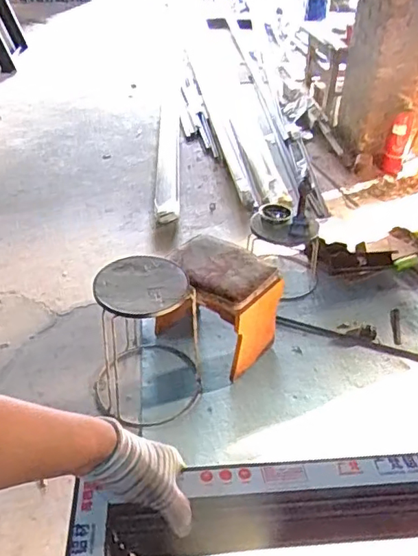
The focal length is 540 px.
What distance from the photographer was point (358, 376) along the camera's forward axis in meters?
1.882

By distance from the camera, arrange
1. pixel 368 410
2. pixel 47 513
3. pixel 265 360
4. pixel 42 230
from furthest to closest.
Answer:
pixel 42 230 > pixel 265 360 > pixel 368 410 > pixel 47 513

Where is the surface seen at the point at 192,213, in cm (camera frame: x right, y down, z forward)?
(-8.6, -33.6, 281.4)

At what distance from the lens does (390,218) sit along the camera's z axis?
2727 mm

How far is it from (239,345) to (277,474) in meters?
1.201

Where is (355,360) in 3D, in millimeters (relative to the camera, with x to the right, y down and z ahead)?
(512, 291, 1936)

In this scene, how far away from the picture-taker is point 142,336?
2.043 m

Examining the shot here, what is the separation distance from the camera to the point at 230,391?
1.843 metres

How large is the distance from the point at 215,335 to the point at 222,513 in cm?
147.7

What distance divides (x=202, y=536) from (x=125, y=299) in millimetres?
1018

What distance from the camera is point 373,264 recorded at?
229.2 centimetres

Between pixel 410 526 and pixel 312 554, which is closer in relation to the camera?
pixel 410 526

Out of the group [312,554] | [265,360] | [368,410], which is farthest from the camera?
[265,360]

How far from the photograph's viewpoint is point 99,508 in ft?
1.776

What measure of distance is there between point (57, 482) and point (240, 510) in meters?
1.137

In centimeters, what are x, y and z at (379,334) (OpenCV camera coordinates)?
(62.9, 21.0, 204.4)

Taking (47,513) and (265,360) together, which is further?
(265,360)

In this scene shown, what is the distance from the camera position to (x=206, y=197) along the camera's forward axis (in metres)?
2.887

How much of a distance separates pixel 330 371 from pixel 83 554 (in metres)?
1.489

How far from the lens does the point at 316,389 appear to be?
6.027 ft

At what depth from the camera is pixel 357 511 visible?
1.897 feet

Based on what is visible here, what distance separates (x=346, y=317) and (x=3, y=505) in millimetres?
1352

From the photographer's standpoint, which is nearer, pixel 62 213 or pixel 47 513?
pixel 47 513
